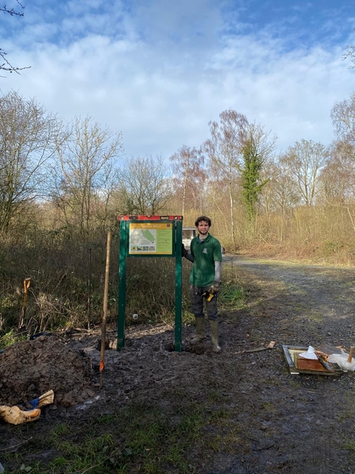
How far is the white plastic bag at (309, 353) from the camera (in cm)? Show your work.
Edge pixels: (298, 355), (317, 356)
Actual span ≈ 24.0 cm
Apparent span = √((317 - 298)² + (356 - 355)²) = 19 px
Focal length ≈ 330 px
Depth = focal length × actual span / apparent span = 330 × 24.0 / 19 = 416.8 cm
